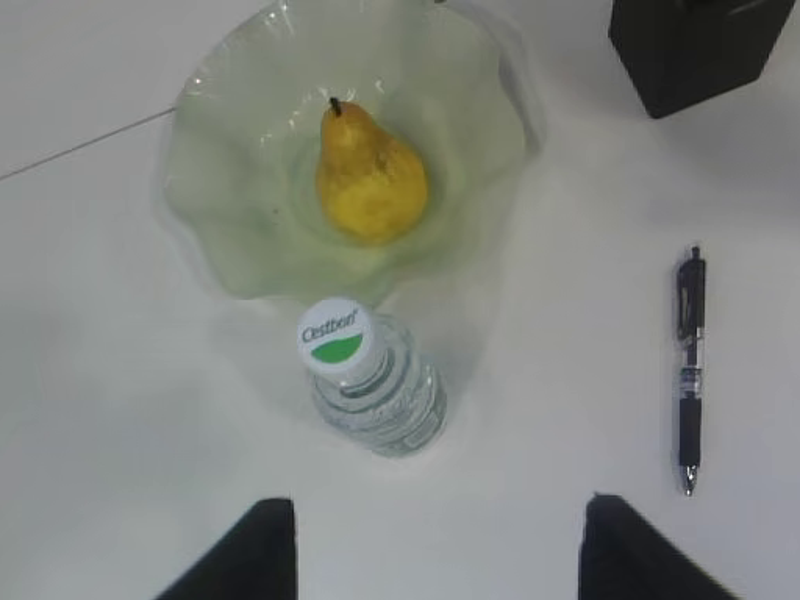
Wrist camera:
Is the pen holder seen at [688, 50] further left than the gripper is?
no
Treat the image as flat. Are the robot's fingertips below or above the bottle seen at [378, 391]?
below
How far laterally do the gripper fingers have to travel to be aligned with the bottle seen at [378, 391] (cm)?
left: 2.2 centimetres
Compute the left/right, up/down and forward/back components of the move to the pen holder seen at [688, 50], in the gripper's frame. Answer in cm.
right: 14.3 centimetres, up: 7.4 centimetres, forward: 35.9 centimetres
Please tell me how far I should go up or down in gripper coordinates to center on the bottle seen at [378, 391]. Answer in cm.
down: 6.2 centimetres
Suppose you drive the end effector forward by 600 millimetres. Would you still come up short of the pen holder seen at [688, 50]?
no
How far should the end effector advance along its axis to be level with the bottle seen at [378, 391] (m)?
0.200 metres
